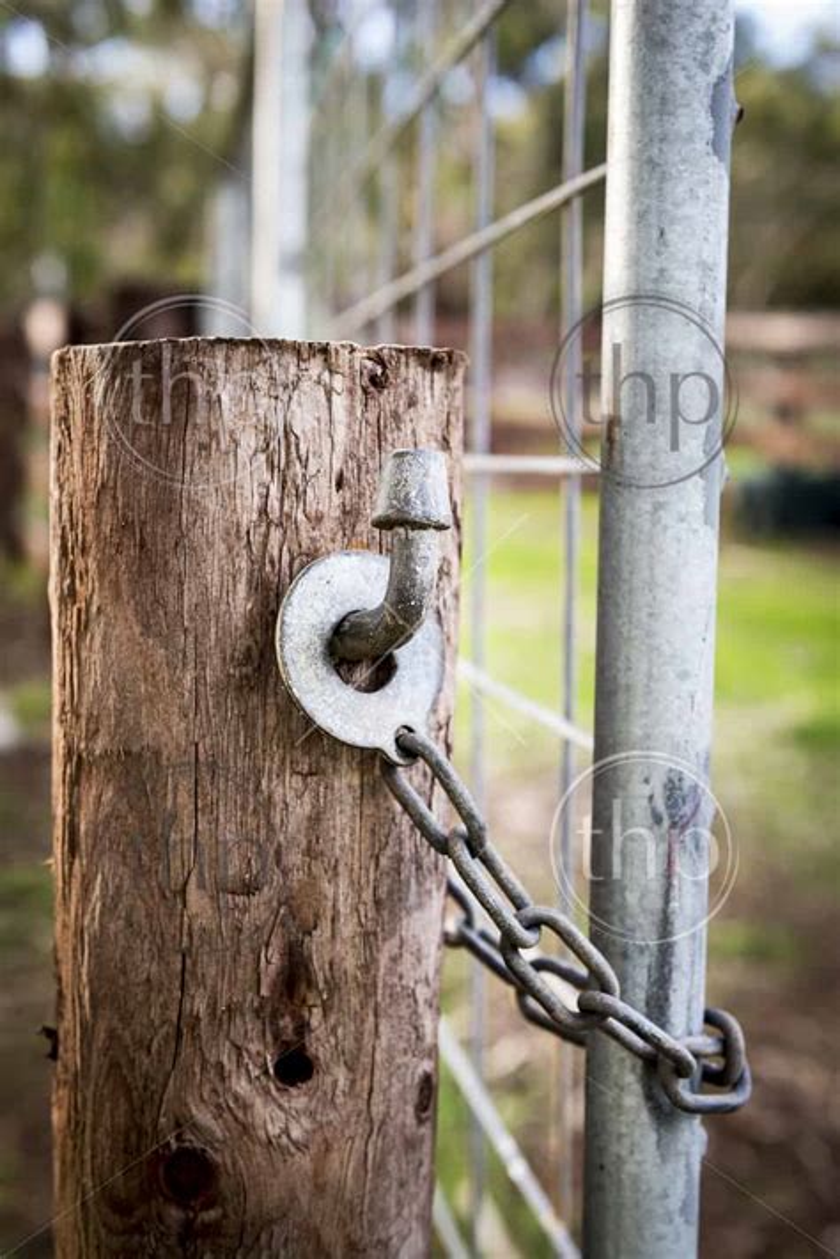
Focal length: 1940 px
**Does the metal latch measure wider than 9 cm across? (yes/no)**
no

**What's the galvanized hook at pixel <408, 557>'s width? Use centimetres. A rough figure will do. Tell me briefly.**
2 cm

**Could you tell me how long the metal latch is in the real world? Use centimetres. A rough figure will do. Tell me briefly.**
That's around 9 cm.

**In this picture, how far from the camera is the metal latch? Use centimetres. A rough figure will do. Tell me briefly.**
Roughly 58 cm.

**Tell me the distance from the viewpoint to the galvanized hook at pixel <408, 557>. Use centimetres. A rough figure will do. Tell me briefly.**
Close to 57 cm.

